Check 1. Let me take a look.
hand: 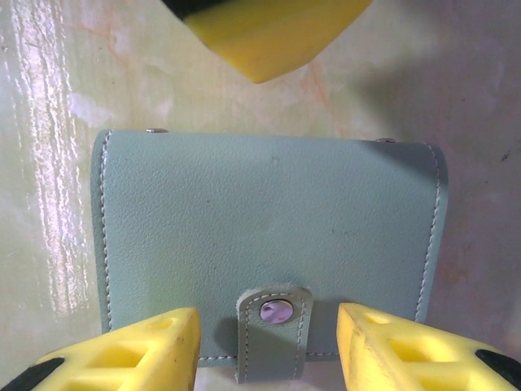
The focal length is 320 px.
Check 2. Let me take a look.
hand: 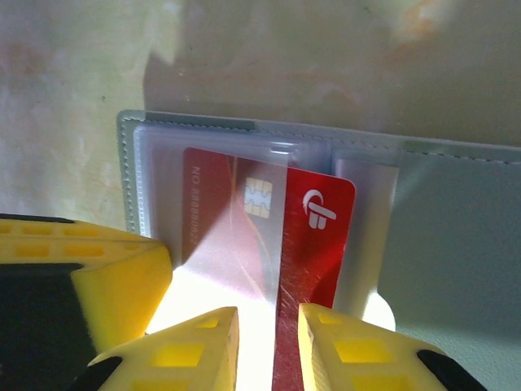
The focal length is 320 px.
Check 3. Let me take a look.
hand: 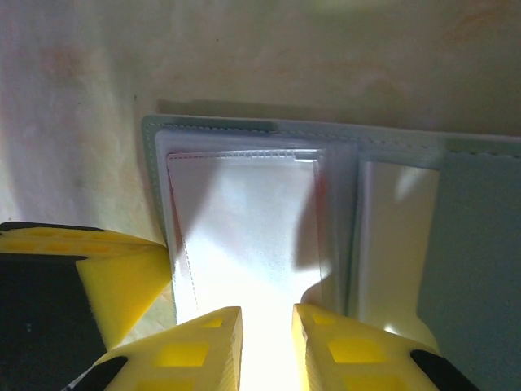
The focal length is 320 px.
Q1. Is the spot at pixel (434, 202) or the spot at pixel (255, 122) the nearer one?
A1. the spot at pixel (434, 202)

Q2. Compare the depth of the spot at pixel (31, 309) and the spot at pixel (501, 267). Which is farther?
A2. the spot at pixel (31, 309)

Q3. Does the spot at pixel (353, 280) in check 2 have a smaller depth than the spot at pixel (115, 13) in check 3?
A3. yes

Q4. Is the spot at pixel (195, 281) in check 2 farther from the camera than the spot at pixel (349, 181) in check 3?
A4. yes

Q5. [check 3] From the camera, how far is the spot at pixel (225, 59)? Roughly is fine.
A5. about 10 cm

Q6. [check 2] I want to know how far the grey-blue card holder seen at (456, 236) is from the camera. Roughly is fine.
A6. about 7 cm

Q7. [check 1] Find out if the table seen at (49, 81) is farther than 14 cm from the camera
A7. no

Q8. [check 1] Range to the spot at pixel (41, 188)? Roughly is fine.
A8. about 10 cm

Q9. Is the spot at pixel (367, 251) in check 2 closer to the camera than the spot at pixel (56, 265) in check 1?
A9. yes

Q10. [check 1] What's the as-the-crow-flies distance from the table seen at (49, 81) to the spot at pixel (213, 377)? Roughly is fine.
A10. about 12 cm

